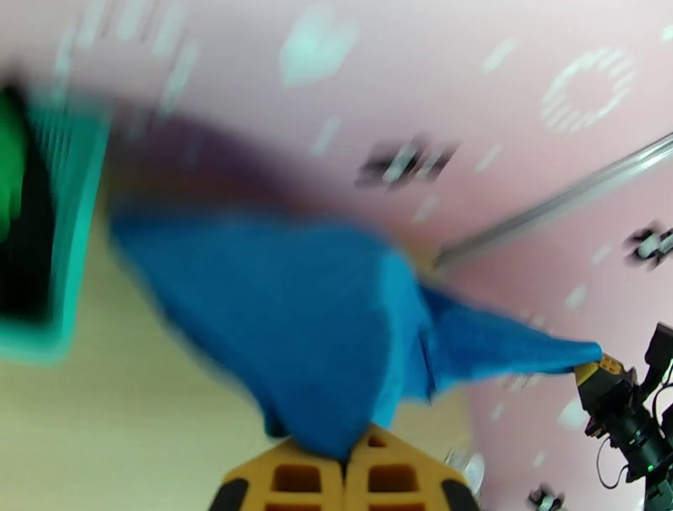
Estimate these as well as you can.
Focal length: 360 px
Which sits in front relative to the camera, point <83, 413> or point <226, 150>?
point <83, 413>
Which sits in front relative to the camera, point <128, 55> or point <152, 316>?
point <128, 55>
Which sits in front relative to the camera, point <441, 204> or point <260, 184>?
point <260, 184>
